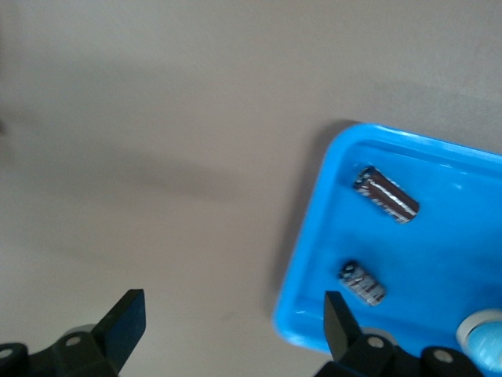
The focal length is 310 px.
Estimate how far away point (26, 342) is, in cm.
44.8
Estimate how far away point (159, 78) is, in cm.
29.9
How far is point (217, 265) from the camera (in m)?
0.37
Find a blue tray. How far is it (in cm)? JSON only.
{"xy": [436, 262], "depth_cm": 33.6}
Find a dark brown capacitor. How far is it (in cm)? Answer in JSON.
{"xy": [386, 194], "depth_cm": 28.8}
